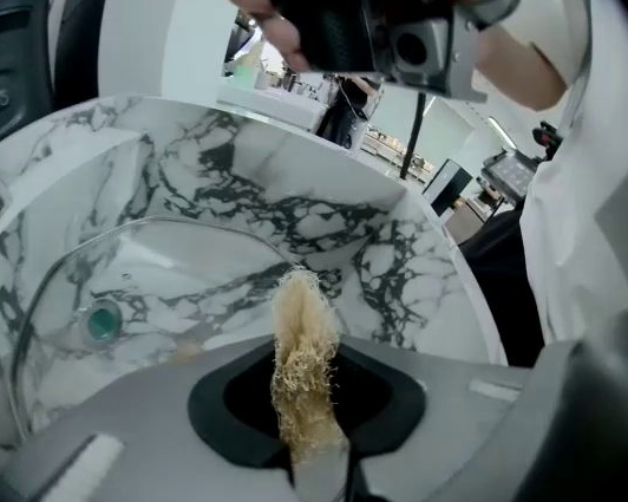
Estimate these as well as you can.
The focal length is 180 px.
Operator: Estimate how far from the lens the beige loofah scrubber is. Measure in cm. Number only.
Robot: 9.1
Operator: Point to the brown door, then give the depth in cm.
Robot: no brown door visible
